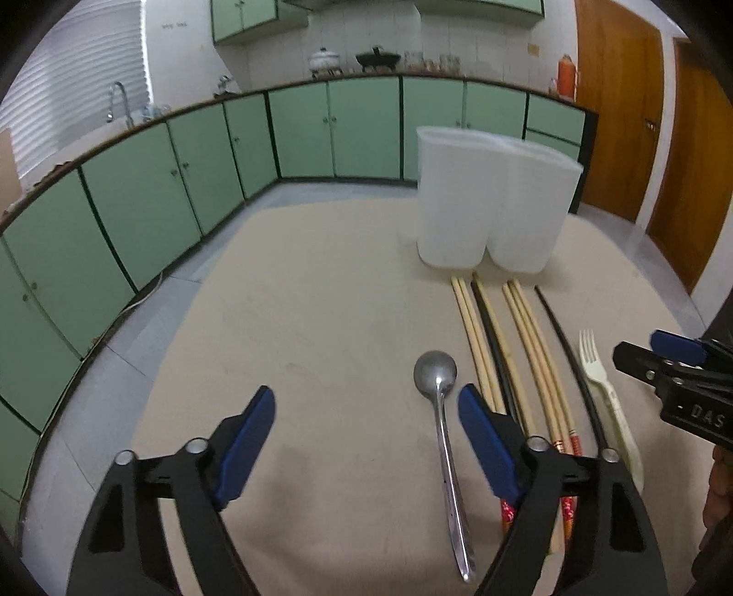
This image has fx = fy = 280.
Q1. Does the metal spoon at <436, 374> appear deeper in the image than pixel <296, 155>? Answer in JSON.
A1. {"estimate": false}

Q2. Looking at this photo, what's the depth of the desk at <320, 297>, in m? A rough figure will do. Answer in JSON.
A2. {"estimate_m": 0.23}

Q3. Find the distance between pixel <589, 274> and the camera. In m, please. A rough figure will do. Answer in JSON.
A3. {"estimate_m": 0.24}

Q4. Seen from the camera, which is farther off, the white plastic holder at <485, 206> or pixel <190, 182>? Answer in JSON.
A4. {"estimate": "pixel <190, 182>"}

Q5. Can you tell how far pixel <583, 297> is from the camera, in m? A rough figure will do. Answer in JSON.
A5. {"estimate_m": 0.22}

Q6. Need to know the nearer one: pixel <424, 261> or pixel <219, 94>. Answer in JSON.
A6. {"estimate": "pixel <424, 261>"}

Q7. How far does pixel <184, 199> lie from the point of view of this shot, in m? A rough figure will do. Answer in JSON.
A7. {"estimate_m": 1.10}

